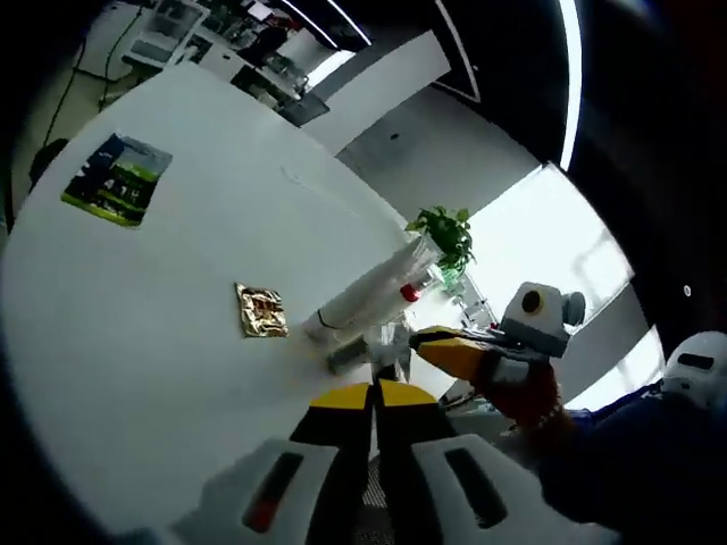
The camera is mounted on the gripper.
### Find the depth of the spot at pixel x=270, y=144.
56.4 cm.

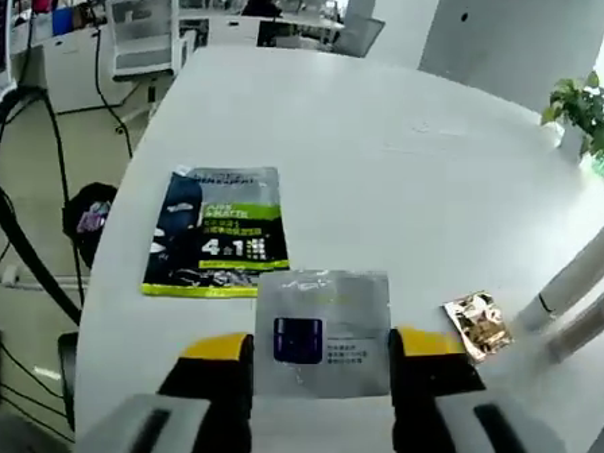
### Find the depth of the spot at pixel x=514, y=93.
204.1 cm.

